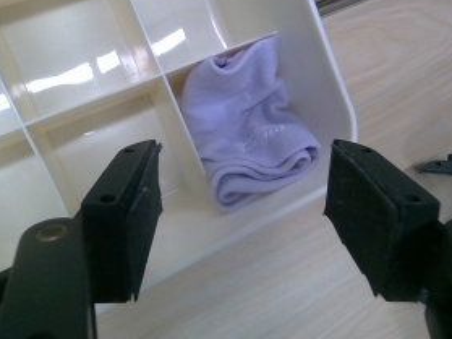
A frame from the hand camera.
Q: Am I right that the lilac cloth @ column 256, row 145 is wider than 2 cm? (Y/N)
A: Y
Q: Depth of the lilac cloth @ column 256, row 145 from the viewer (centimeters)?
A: 16.5 cm or so.
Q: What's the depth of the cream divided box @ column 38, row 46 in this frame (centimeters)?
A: Maybe 17.5 cm.
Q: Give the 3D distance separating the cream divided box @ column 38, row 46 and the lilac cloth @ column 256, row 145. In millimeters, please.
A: 119 mm
